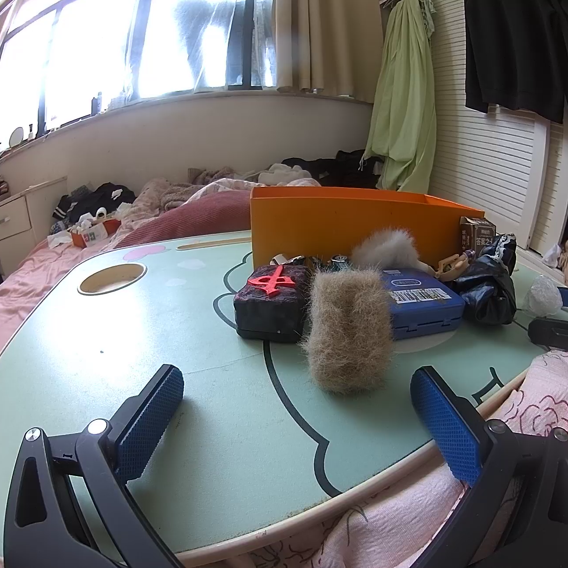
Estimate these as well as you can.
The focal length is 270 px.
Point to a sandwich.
I don't see any sandwich in this image.
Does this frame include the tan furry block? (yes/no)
Yes
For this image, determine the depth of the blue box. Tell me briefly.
14.3 centimeters or so.
